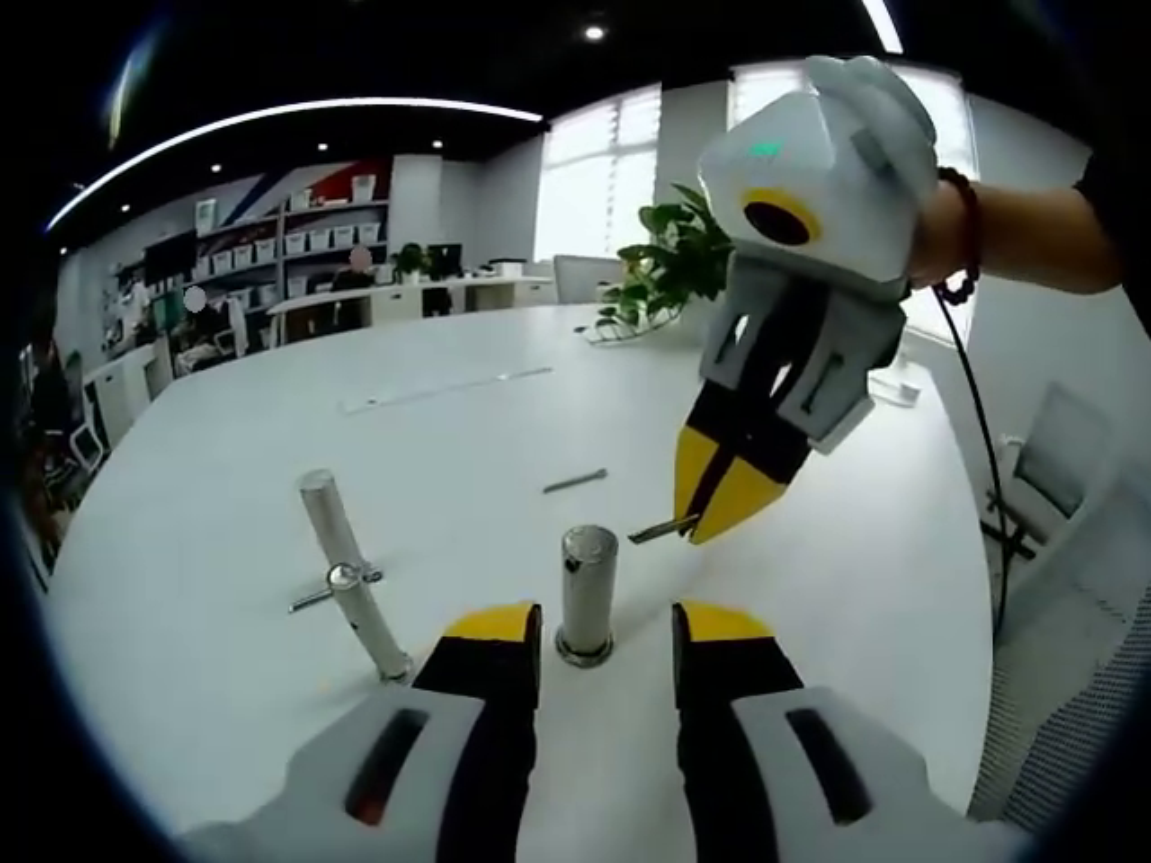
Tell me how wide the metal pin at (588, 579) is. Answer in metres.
0.018 metres
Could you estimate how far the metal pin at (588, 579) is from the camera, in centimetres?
12.4 centimetres
